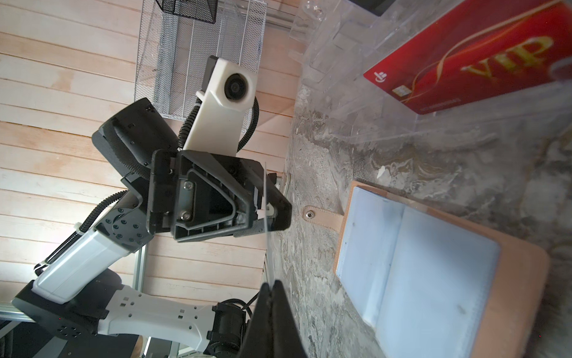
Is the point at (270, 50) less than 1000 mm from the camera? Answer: yes
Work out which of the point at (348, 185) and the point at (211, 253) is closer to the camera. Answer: the point at (348, 185)
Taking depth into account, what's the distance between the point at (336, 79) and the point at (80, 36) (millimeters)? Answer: approx. 777 mm
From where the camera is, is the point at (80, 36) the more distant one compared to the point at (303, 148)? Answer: yes
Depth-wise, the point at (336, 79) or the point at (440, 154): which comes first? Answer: the point at (440, 154)
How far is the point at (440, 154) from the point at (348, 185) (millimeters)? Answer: approx. 116 mm
